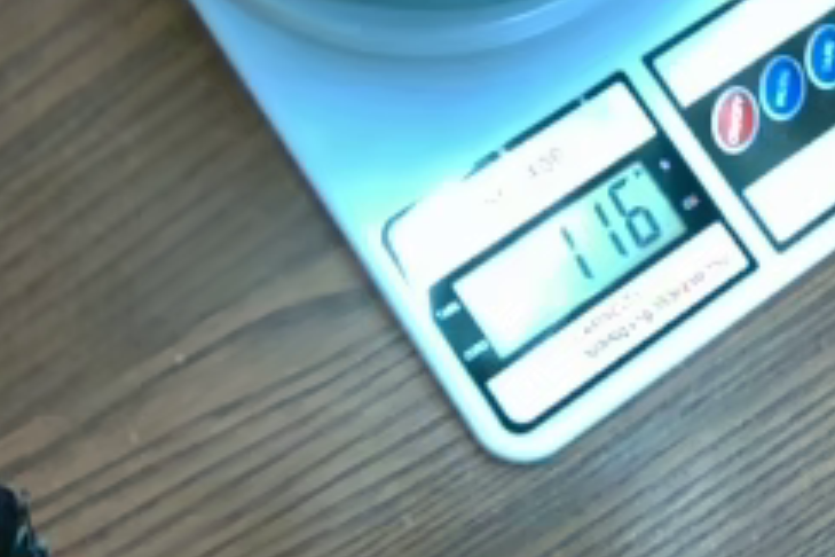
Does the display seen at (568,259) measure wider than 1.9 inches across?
no

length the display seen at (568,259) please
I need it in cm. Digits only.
5.1

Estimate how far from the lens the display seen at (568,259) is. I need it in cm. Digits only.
25.2

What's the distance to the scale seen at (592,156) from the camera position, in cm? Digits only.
25.7

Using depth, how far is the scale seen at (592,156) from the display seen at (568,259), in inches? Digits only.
1.0

